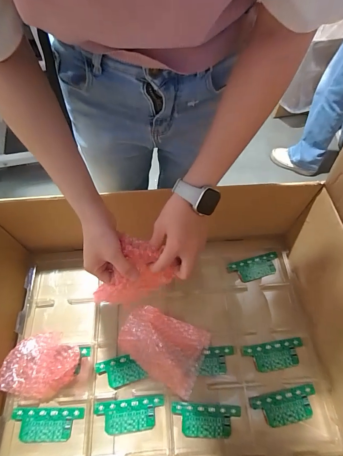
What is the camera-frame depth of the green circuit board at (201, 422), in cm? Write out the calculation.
Opposite edges: (171, 410), (241, 415)
Real size across the view ≈ 13.8 cm
Apparent size = sqrt((241 - 171)^2 + (415 - 410)^2) = 70 px
Focal length ≈ 260 px
Distance = focal length * real size / apparent size = 260 * 13.8 / 70 = 51.3 cm
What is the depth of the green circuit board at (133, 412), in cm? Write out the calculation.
Opposite edges: (93, 413), (164, 404)
Real size across the view ≈ 14.1 cm
Apparent size = sqrt((164 - 93)^2 + (413 - 404)^2) = 72 px
Distance = focal length * real size / apparent size = 260 * 14.1 / 72 = 50.9 cm
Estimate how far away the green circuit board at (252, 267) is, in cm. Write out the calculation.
Opposite edges: (226, 270), (277, 256)
Real size across the view ≈ 13.5 cm
Apparent size = sqrt((277 - 226)^2 + (270 - 256)^2) = 53 px
Distance = focal length * real size / apparent size = 260 * 13.5 / 53 = 66.2 cm
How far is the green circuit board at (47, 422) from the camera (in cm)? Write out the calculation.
Opposite edges: (11, 417), (84, 417)
Real size across the view ≈ 14.2 cm
Apparent size = 84 - 11 = 73 px
Distance = focal length * real size / apparent size = 260 * 14.2 / 73 = 50.6 cm
